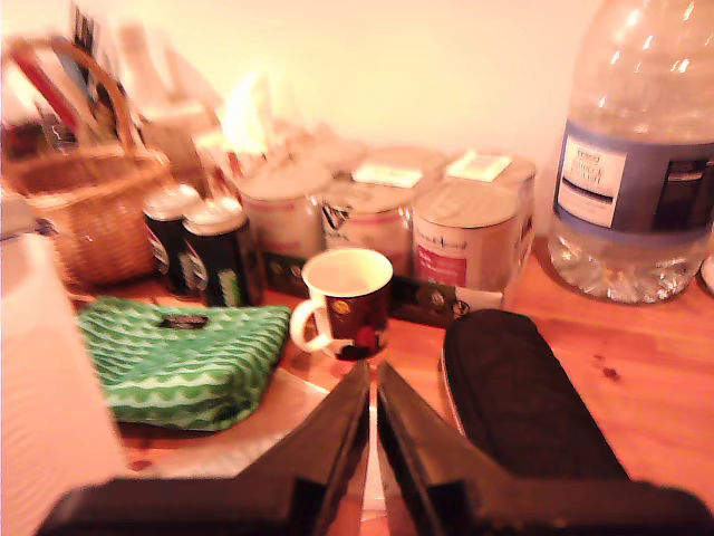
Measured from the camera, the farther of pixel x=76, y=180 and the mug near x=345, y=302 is pixel x=76, y=180.
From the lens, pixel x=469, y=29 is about 57.0 cm away.
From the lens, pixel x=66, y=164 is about 67.5 cm away.
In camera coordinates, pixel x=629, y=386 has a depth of 43.0 cm.
